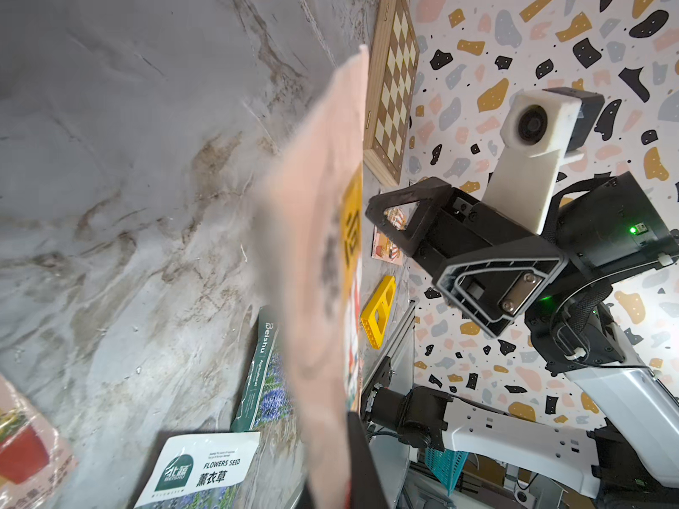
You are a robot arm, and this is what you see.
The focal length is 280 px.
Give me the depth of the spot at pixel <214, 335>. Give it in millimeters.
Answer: 234 millimeters
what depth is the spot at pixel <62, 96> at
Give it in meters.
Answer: 0.147 meters
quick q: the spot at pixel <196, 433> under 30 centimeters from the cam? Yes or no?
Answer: Yes
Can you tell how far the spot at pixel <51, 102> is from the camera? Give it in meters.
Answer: 0.144 meters
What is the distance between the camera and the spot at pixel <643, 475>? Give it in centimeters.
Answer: 32.1 centimeters
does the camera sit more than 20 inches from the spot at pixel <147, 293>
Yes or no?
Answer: No
